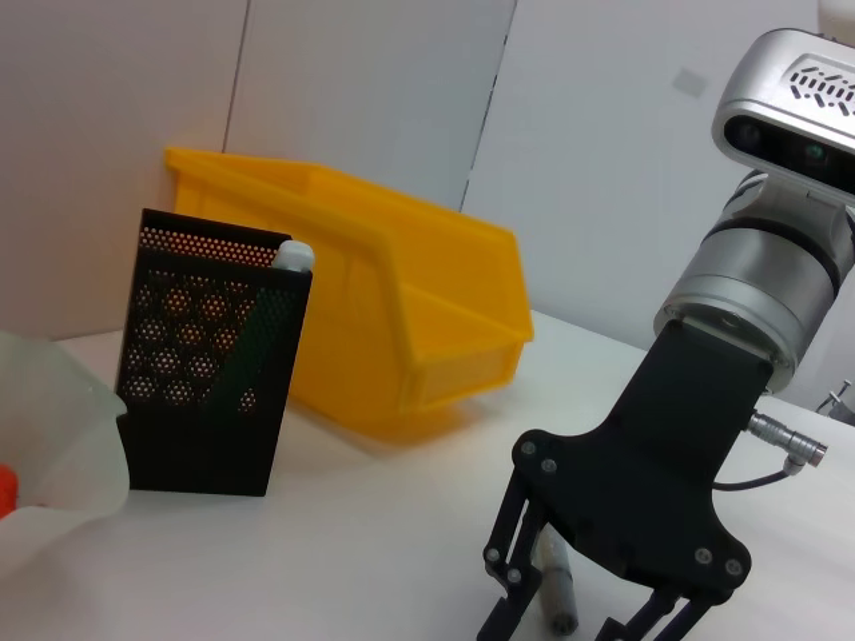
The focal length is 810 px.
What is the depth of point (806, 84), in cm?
26.2
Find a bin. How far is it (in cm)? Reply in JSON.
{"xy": [378, 297], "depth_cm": 43.5}
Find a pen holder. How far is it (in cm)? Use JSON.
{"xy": [215, 317], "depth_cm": 34.0}
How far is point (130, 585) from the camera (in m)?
0.299
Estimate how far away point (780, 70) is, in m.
0.267
